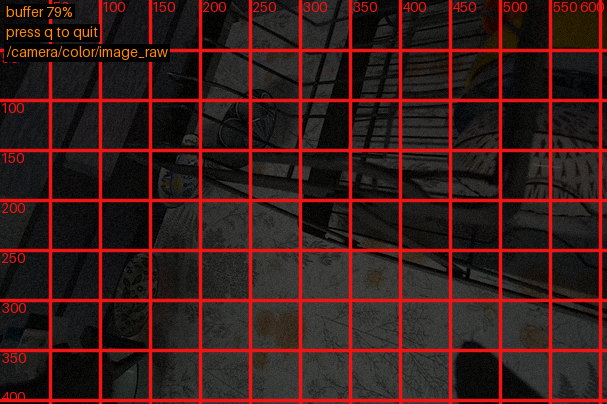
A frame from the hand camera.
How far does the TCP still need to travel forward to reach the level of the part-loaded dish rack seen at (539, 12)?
4.9 centimeters
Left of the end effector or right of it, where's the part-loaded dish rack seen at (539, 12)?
right
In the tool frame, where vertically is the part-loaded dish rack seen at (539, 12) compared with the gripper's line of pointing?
8.0 centimeters up
